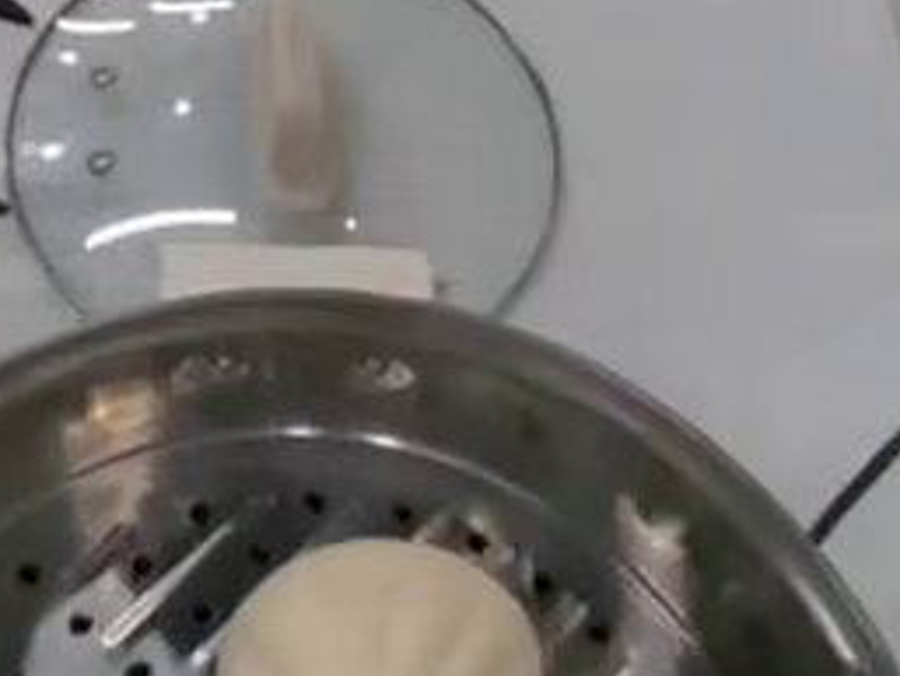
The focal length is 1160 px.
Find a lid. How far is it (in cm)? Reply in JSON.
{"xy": [281, 92], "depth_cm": 54.4}
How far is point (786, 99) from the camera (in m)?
0.630
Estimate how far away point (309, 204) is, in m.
0.530
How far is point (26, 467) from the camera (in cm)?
32.0
